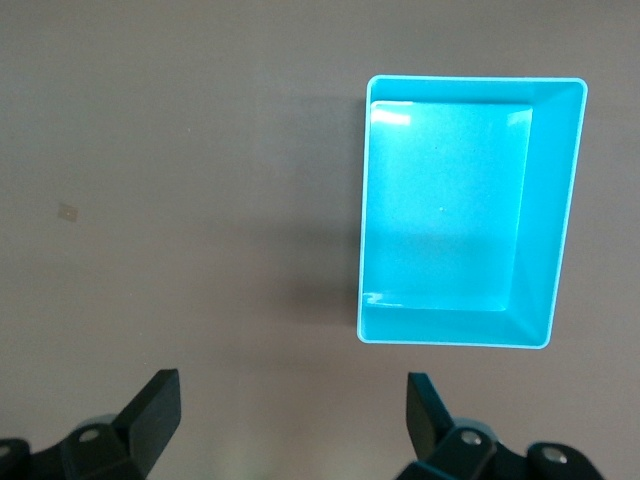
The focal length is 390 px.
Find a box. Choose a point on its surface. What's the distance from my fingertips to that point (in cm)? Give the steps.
Where the fingertips would meet: at (296, 382), depth ≈ 16.4 cm
Box: at (553, 201), depth ≈ 46.7 cm
Ahead = object depth − fingertip depth = 46.7 − 16.4 = 30.3 cm
Right of the fingertips ≈ 29.2 cm
Down from the fingertips ≈ -10.9 cm
Straight-line distance = √(ahead² + right² + down²) = √(30.3² + 29.2² + (-10.9)²) = 43.5 cm
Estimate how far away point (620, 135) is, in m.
0.520
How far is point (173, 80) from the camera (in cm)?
53.3
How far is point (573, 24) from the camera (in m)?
0.498
